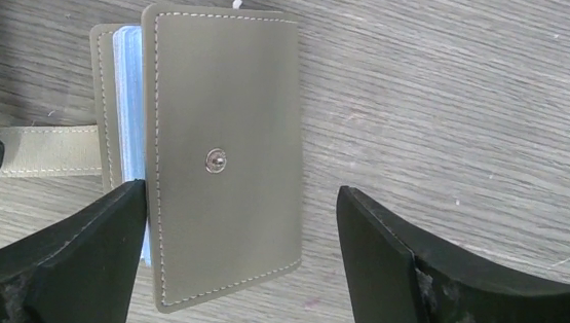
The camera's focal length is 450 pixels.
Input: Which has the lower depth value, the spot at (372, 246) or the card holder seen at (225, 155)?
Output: In the depth comparison of the spot at (372, 246) and the card holder seen at (225, 155), the closer one is the spot at (372, 246).
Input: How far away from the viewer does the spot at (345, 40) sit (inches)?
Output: Seen from the camera, the spot at (345, 40) lies at a depth of 7.5 in.
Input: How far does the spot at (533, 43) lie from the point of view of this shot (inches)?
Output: The spot at (533, 43) appears at a camera distance of 8.0 in.
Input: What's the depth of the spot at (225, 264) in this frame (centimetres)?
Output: Seen from the camera, the spot at (225, 264) lies at a depth of 16.3 cm.
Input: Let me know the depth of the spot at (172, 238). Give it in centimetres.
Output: From the lens, the spot at (172, 238) is about 14.7 cm away.
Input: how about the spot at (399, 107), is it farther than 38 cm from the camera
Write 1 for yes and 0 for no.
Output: 0
